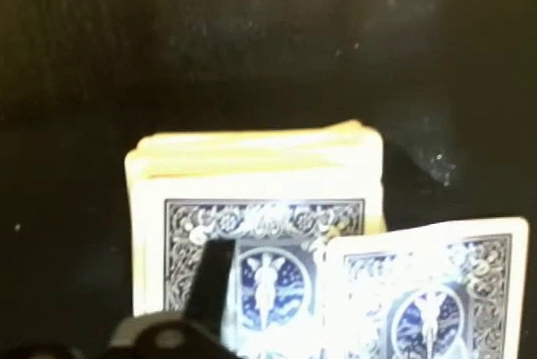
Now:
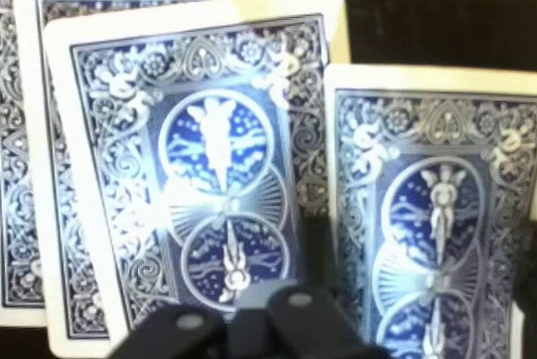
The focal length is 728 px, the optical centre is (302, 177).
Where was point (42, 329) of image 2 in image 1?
out of view
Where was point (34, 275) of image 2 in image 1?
out of view
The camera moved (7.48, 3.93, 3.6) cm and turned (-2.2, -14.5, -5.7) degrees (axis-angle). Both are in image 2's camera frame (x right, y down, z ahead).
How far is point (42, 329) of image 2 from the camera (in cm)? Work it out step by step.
Match in image 1: out of view, so can't triangulate
Depth ≈ 18.7 cm
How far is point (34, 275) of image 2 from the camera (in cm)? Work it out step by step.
Match in image 1: out of view, so can't triangulate
Depth ≈ 17.9 cm
